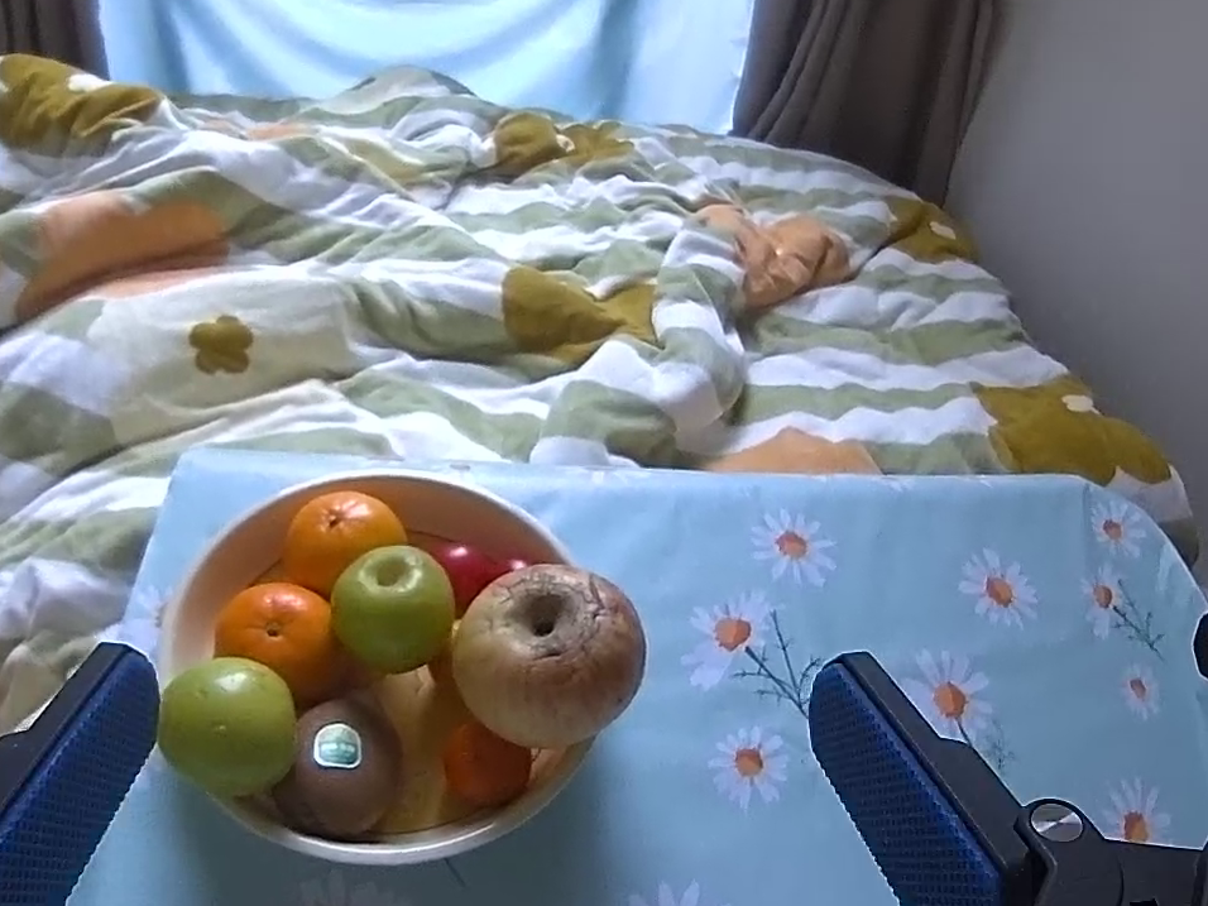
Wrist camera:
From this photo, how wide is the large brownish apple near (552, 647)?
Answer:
7.1 cm.
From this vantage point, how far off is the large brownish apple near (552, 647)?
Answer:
26.6 cm.
